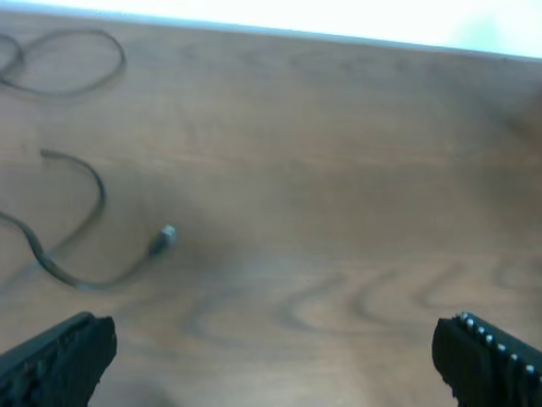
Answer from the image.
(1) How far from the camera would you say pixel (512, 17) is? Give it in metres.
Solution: 0.812
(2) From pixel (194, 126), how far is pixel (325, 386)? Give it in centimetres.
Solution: 39.7
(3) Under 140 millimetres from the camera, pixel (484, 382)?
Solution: yes
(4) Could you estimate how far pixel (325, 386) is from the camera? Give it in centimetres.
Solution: 40.1
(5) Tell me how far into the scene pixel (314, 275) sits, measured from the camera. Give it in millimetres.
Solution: 469
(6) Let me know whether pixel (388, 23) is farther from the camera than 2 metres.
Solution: no
